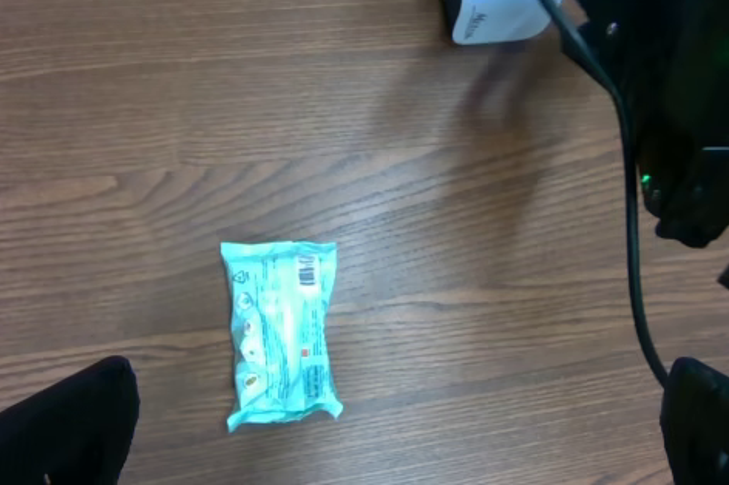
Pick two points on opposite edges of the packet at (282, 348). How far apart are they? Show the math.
Physical size ≈ 12.8 cm
Edges: (278, 242), (285, 420)
Apparent size = √((285 − 278)² + (420 − 242)²) = 178 px
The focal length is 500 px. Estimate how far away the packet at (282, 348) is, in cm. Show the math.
Distance from the camera = focal length × physical size ÷ apparent size = 500 × 12.8 ÷ 178 = 36.0 cm
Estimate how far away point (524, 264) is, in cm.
42.1
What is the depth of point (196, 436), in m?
0.35
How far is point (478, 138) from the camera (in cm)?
43.5
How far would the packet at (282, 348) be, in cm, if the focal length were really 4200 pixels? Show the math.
Distance from the camera = focal length × physical size ÷ apparent size = 4200 × 12.8 ÷ 178 = 302.0 cm
